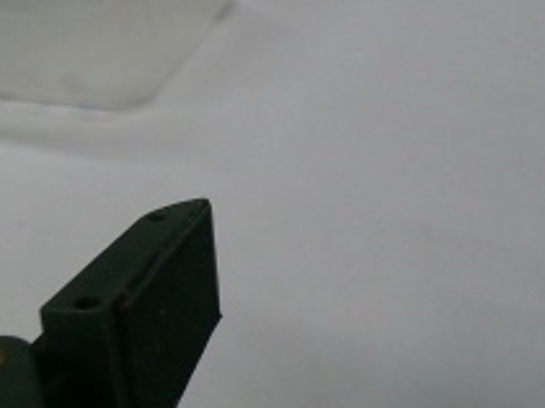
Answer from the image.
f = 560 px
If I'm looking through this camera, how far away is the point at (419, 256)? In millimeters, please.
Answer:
192 millimeters.
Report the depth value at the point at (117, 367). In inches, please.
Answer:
2.8 inches.
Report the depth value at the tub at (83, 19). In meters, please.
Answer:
0.248 meters.
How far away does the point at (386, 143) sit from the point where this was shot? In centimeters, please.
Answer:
23.7 centimeters.
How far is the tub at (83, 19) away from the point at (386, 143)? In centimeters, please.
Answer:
13.5 centimeters.
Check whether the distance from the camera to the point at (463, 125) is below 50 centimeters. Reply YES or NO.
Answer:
YES.
